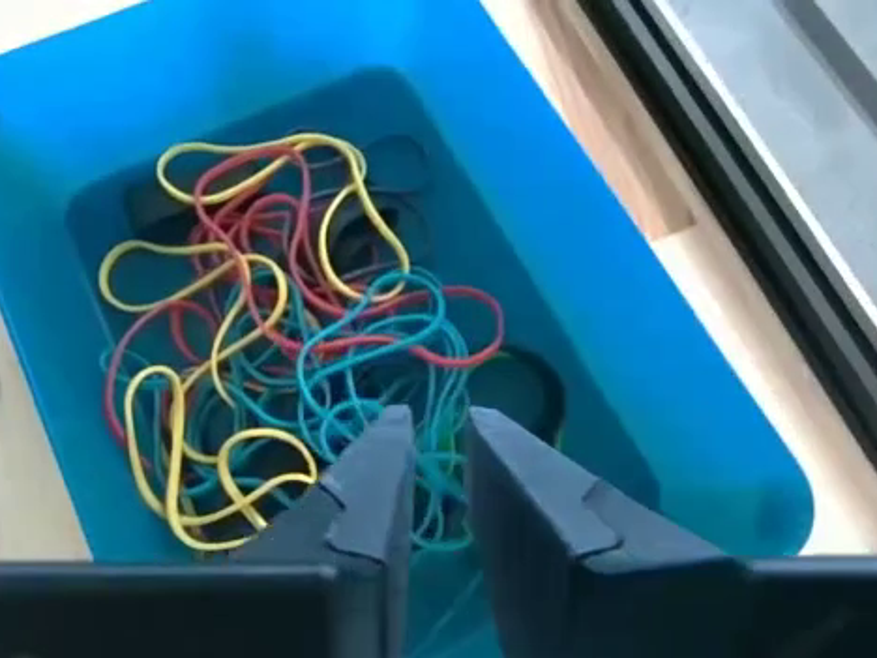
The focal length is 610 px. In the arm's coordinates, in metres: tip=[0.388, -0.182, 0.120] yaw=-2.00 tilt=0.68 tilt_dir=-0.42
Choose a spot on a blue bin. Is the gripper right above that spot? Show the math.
Blue bin: pixel (0, 207)
Spot straight below the gripper: (423, 485)
Offset right in the image: about -0.145 m
Offset up in the image: about 0.090 m
Image right, in the arm's axes = (cos(yaw), sin(yaw)) = (cos(-2.00), sin(-2.00)) = (-0.416, -0.909)
Image up, in the arm's axes = (-sin(yaw), cos(yaw)) = (0.909, -0.416)
Move = offset right * image right + offset up * image up = -0.145 * (-0.416, -0.909) + 0.090 * (0.909, -0.416) = (0.142, 0.094) m
New position = tip + move = (0.388, -0.182) + (0.142, 0.094) = (0.530, -0.088) m
Distance to move = sqrt(0.142^2 + 0.094^2) = 0.170 m
Lined up (within 0.02 m)? 0.170 >= 0.02, so no
